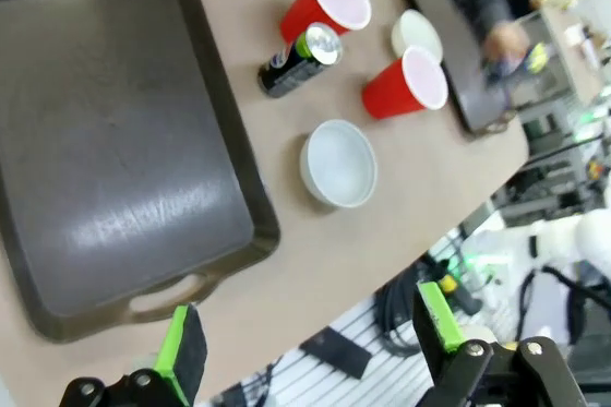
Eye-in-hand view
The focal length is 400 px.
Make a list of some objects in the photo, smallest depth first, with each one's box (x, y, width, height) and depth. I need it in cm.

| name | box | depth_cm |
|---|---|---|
| black soda can | [257, 23, 86, 75] | 43.0 |
| white bowl | [300, 120, 78, 88] | 51.5 |
| red plastic cup | [362, 46, 86, 73] | 53.2 |
| white bowl | [391, 9, 52, 54] | 67.5 |

